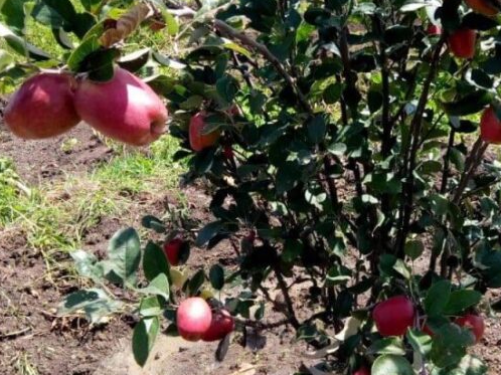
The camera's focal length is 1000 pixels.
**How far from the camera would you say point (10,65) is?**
~88.4 centimeters.

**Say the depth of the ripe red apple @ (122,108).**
~87.2 centimeters.

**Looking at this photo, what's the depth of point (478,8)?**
~111.1 centimeters.

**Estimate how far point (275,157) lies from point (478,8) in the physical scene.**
~33.8 centimeters.

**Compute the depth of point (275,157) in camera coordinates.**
~128.4 centimeters.

